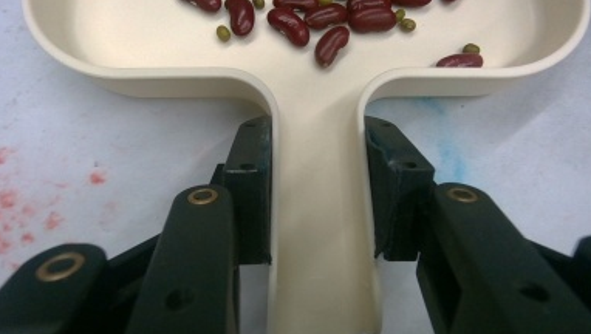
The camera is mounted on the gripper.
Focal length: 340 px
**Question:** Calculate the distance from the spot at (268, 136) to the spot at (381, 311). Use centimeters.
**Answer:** 5.3

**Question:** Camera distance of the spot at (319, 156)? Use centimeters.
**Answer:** 10.0

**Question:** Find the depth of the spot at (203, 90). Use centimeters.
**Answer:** 9.7

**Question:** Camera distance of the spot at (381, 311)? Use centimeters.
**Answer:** 8.6

